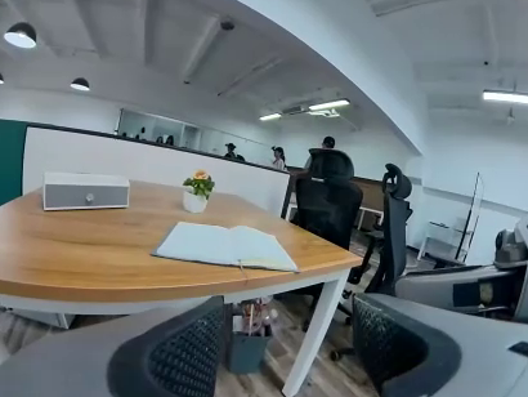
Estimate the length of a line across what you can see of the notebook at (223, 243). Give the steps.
Physical span ≈ 29.0 cm
Edges: (165, 238), (284, 250)
Span in pixels = sqrt((284 - 165)^2 + (250 - 238)^2) = 120 px
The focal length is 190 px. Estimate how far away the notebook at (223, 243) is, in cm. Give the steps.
Distance from the camera = focal length * physical span / span in pixels = 190 * 29.0 / 120 = 45.9 cm
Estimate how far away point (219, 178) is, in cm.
127.7
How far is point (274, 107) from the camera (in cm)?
574.3
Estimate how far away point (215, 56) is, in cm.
377.4
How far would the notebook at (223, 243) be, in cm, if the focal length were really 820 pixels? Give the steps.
Distance from the camera = focal length * physical span / span in pixels = 820 * 29.0 / 120 = 198.2 cm
